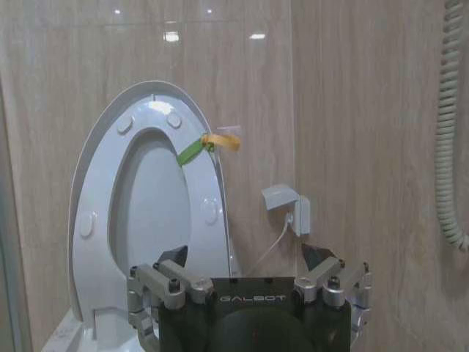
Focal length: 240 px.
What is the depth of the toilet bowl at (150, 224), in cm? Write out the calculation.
Actual size ≈ 38.0 cm
Endpoints: (70, 210), (228, 238)
Size in the image = √((228 − 70)² + (238 − 210)²) = 160 px
Depth = focal length × actual size / size in the image = 240 × 38.0 / 160 = 57.0 cm
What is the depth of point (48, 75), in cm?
83.5
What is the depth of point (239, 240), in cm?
95.3
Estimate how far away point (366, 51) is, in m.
0.48
